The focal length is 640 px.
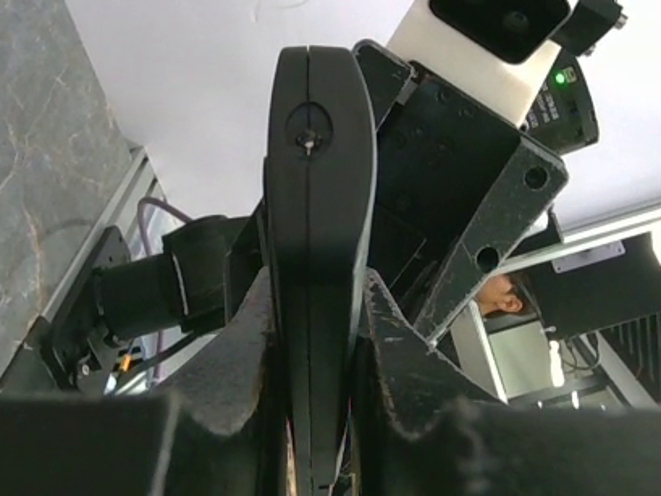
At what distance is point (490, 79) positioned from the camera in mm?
231

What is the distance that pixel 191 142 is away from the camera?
78.6 centimetres

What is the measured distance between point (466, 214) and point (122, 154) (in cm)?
56.1

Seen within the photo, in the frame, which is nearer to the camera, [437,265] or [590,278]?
[437,265]

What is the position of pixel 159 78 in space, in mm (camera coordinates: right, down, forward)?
(-204, -203, 743)

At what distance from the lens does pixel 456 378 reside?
0.083 metres

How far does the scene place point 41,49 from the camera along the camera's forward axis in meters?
0.563

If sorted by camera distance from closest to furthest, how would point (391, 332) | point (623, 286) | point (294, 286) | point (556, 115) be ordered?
point (294, 286), point (391, 332), point (556, 115), point (623, 286)

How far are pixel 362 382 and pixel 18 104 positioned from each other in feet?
1.611

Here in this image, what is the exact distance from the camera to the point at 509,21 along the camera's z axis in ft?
0.691

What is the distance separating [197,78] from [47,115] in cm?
24.2

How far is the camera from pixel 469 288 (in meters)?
0.214

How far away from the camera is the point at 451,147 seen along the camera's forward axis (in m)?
0.228

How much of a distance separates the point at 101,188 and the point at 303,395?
1.878ft

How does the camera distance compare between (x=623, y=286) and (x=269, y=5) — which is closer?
(x=269, y=5)

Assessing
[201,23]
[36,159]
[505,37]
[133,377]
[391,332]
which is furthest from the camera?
[201,23]

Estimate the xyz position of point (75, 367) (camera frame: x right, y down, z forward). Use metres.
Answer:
(-0.181, 0.084, 0.455)

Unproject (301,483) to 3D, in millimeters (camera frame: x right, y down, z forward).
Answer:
(-5, 43, 118)

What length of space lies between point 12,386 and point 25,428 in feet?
1.335

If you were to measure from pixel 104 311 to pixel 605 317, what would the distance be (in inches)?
31.74

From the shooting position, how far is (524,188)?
8.53 inches

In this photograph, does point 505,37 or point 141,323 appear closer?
point 505,37

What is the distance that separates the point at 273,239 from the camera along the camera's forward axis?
3.08 inches
